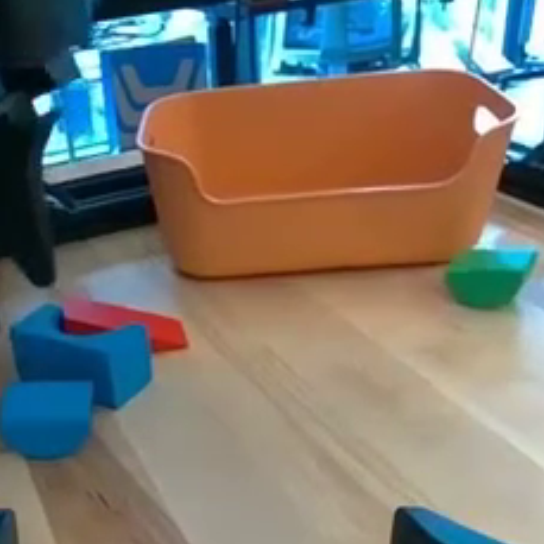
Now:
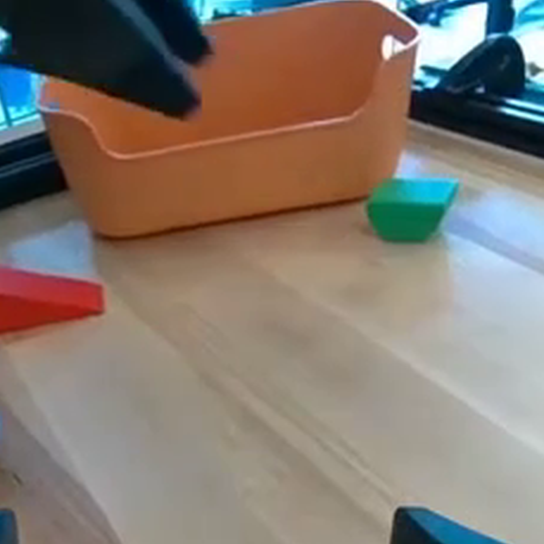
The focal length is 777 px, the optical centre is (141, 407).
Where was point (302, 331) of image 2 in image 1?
[384, 386]
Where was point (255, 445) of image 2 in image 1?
[337, 492]
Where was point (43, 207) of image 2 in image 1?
[126, 241]
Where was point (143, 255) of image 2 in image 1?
[225, 296]
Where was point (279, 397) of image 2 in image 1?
[361, 448]
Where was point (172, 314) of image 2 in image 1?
[254, 357]
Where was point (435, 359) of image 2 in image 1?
[517, 427]
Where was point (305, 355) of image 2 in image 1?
[387, 409]
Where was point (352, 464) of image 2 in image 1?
hidden
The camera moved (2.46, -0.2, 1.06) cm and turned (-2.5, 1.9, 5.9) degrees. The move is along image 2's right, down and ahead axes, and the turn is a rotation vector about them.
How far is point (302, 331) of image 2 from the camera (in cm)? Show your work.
Same point in image 1: (384, 386)
Lens distortion: small
Corrected for the turn = (384, 386) rotated by (2.5, -1.9, -5.9) degrees = (352, 329)
Parallax in x = 352 − 302 = 50 px
Pixels from centre = 352 − 141 = 211 px
Depth = (focal length × move right − pixels from centre × move ahead) / parallax = (777 × 2.46 − 211 × 1.06) / 50 = (1911.42 − 223.66) / 50 = 1687.76 / 50 = 33.8 cm
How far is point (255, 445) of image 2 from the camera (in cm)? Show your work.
Same point in image 1: (337, 492)
Lens distortion: small
Corrected for the turn = (337, 492) rotated by (2.5, -1.9, -5.9) degrees = (315, 438)
Parallax in x = 315 − 255 = 60 px
Pixels from centre = 315 − 141 = 174 px
Depth = (focal length × move right − pixels from centre × move ahead) / parallax = (777 × 2.46 − 174 × 1.06) / 60 = (1911.42 − 184.44) / 60 = 1726.98 / 60 = 28.8 cm
